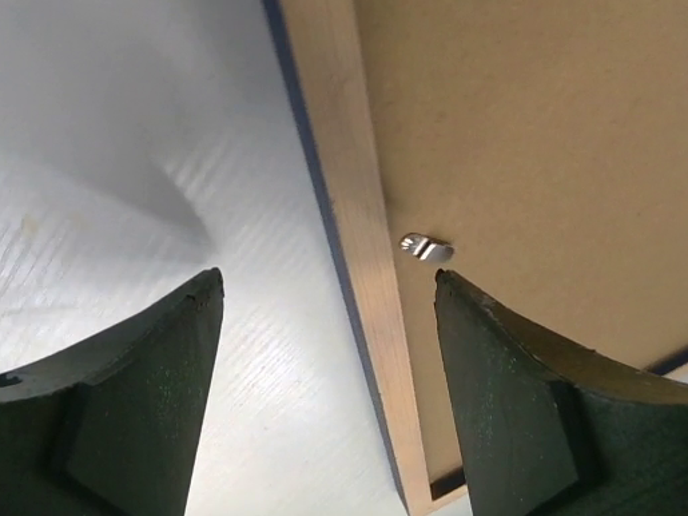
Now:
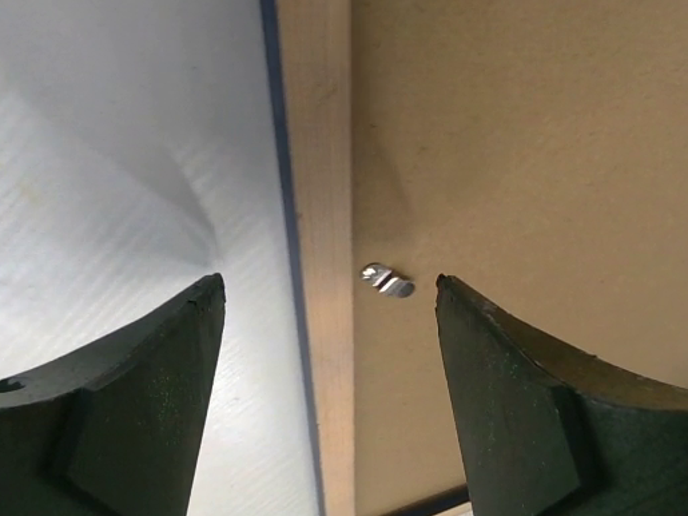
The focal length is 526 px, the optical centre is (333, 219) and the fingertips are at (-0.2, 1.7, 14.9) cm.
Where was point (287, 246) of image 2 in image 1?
[325, 229]
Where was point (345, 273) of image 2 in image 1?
[384, 247]
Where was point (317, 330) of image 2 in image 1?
[366, 305]
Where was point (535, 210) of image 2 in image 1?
[562, 156]
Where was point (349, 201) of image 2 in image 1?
[378, 178]
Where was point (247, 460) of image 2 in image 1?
[316, 437]
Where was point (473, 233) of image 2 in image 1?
[503, 188]
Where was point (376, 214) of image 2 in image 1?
[405, 186]
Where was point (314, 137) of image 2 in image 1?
[335, 123]
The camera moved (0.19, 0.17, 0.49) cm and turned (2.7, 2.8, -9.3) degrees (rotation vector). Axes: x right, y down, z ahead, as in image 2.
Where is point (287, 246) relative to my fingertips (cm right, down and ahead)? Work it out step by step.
Match in image 1: (325, 229)
Lens distortion: small
Without the rotation = (325, 229) rotated by (-2.7, -2.8, 9.3) degrees = (296, 250)
Parallax in x = 296 − 287 = 9 px, too small to triangulate
Estimated depth ≈ 15.4 cm
Right of the camera = (x − centre x) × depth ÷ focal length = (287 − 333) × 15.4 ÷ 526 = -1.3 cm
Down from the camera = (y − centre y) × depth ÷ focal length = (246 − 219) × 15.4 ÷ 526 = 0.8 cm
Offset = (right, down, depth) − fingertips = (-1.3, 0.8, 15.4) − (-0.2, 1.7, 14.9) = (-1.1, -0.9, 0.5) cm
Would closing now pinch that exact spot? maybe
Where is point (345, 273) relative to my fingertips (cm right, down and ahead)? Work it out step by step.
Match in image 1: (384, 247)
Lens distortion: small
Without the rotation = (384, 247) rotated by (-2.7, -2.8, 9.3) degrees = (351, 278)
Parallax in x = 351 − 345 = 6 px, too small to triangulate
Estimated depth ≈ 16.5 cm
Right of the camera = (x − centre x) × depth ÷ focal length = (345 − 333) × 16.5 ÷ 526 = 0.4 cm
Down from the camera = (y − centre y) × depth ÷ focal length = (273 − 219) × 16.5 ÷ 526 = 1.7 cm
Offset = (right, down, depth) − fingertips = (0.4, 1.7, 16.5) − (-0.2, 1.7, 14.9) = (0.6, 0.0, 1.6) cm
Would closing now pinch that exact spot? maybe
